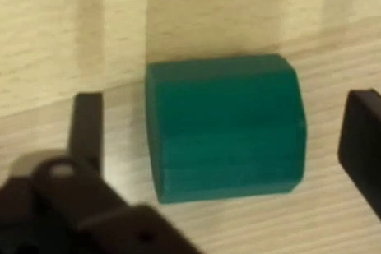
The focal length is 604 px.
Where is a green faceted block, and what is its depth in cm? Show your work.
Pixel: (226, 155)
Edge pixels: (220, 57), (233, 197)
Size in the image = √((233 − 220)² + (197 − 57)²) = 141 px
True size ≈ 3.8 cm
Distance from the camera = focal length × true size / size in the image = 604 × 3.8 / 141 = 16.3 cm
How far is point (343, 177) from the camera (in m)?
0.20
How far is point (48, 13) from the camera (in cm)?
17.1
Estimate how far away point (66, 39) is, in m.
0.17
